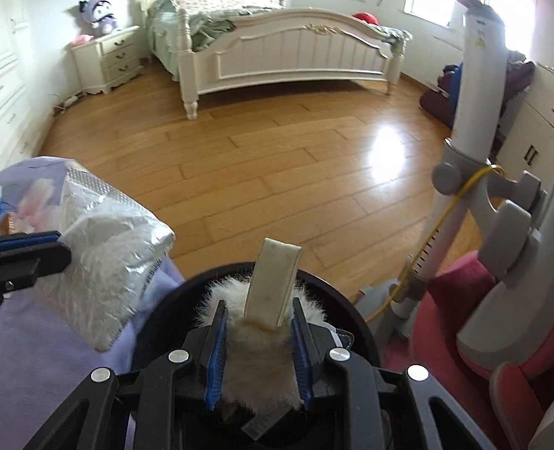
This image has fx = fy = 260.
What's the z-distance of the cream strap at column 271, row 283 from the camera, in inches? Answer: 3.9 in
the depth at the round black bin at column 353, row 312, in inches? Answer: 10.8 in
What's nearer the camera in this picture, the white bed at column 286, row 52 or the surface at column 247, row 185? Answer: the surface at column 247, row 185
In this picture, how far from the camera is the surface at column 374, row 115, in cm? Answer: 166.8 cm
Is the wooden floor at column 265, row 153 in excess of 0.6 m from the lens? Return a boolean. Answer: true
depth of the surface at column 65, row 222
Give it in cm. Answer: 19.0 cm
